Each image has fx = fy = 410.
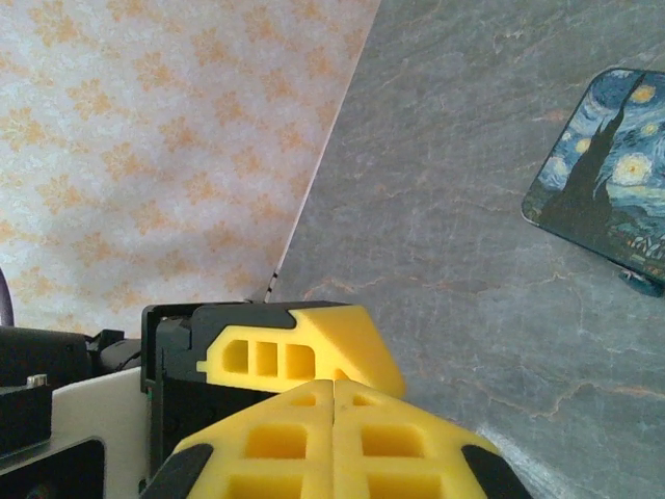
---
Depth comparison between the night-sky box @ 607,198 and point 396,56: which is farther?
point 396,56
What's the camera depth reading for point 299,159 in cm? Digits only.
77.5
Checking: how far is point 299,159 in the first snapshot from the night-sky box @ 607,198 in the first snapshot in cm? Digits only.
57.1
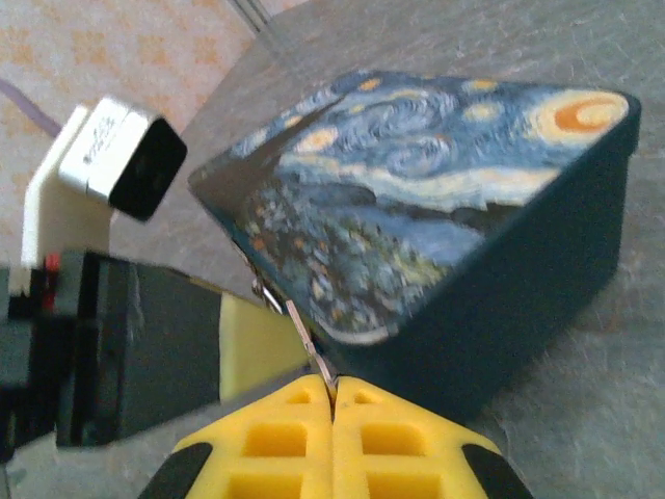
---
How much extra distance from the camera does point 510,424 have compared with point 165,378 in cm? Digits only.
3.3
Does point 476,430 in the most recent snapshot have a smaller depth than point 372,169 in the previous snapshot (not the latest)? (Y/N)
Y
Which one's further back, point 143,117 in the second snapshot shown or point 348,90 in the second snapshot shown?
point 348,90 in the second snapshot shown
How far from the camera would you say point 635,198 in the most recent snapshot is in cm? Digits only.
18.6
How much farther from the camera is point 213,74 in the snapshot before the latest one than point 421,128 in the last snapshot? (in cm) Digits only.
47.6
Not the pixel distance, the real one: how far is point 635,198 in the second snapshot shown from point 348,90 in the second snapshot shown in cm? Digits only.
15.3
